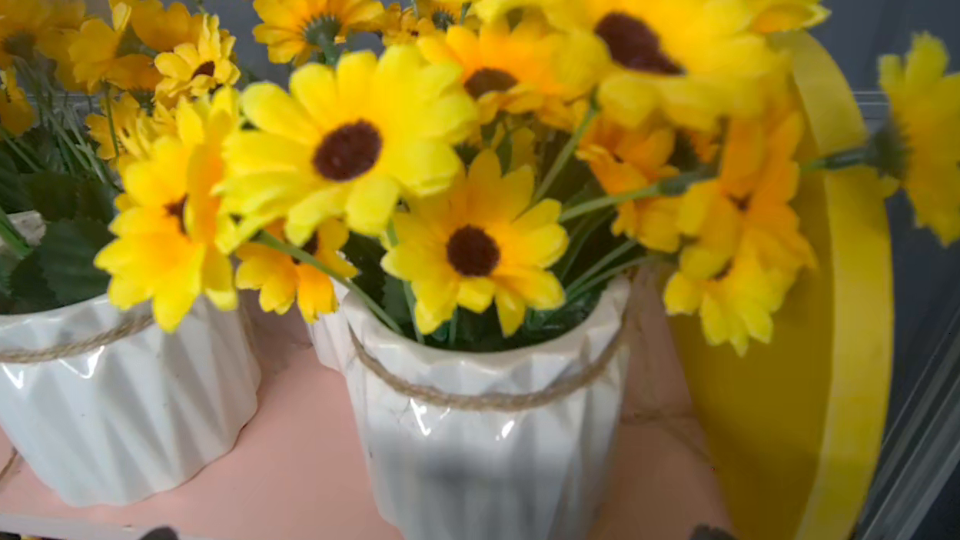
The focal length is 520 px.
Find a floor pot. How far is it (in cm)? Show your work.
Position in the image: (486, 483)
Edge pixels: (361, 439), (615, 423)
Size in pixels = √((615 − 361)² + (439 − 423)²) = 255 px
Actual size ≈ 7.5 cm
Depth = focal length × actual size ÷ size in pixels = 520 × 7.5 ÷ 255 = 15.3 cm
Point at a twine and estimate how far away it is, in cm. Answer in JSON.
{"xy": [491, 400], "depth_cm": 13.3}
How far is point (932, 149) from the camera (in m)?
0.10
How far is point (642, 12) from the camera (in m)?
0.10
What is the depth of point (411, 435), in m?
0.14
